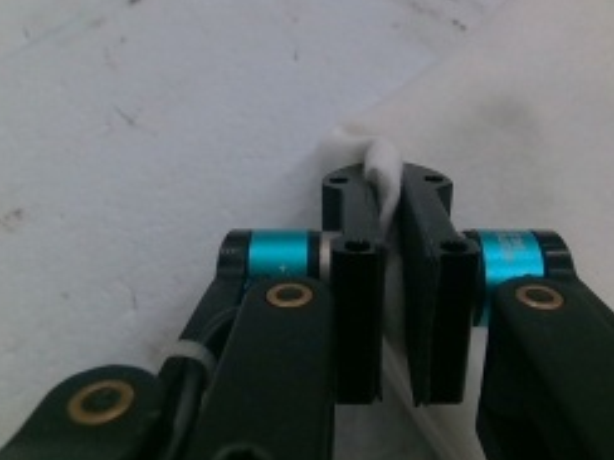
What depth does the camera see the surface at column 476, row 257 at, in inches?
around 3.1 inches
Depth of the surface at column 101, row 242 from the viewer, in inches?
around 4.6 inches
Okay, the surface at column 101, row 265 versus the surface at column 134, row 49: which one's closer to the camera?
the surface at column 101, row 265
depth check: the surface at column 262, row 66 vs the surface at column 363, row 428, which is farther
the surface at column 262, row 66
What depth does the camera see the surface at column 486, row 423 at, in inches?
around 3.0 inches
